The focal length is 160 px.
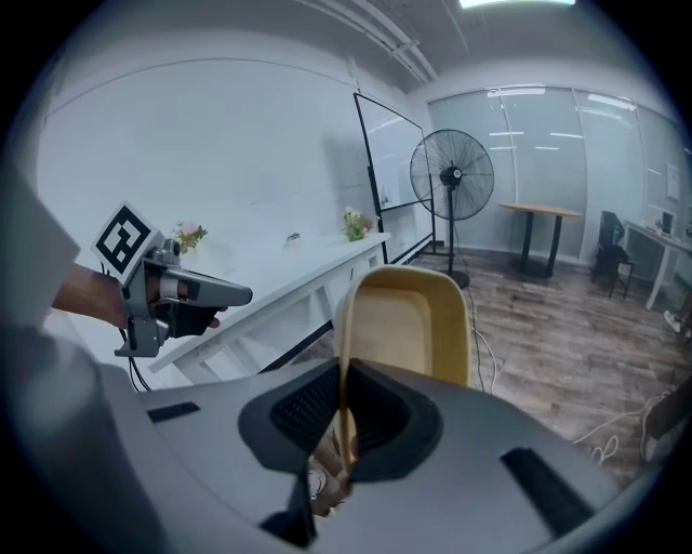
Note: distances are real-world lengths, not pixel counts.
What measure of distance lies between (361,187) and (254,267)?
1162 millimetres

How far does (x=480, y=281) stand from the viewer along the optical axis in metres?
1.46

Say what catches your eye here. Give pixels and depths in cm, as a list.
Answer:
- container [416,325]: 15.2 cm

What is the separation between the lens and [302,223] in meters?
1.05

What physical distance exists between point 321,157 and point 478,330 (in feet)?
5.59

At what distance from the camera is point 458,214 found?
4.180 ft

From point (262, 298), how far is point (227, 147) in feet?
3.04

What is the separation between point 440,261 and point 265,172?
7.358 feet

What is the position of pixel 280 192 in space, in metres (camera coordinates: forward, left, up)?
(0.903, 0.416, 0.533)

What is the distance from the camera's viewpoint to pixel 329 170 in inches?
43.71

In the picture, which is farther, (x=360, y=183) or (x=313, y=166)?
(x=360, y=183)

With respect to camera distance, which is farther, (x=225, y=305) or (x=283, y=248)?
(x=283, y=248)

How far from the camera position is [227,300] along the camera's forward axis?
6.70 inches

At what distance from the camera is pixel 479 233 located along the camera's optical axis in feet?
6.98

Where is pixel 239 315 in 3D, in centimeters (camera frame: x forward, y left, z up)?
(33.3, 25.1, -8.7)

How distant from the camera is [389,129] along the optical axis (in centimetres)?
107.4

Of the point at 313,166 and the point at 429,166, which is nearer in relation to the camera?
the point at 313,166

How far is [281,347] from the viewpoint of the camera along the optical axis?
1.08 metres
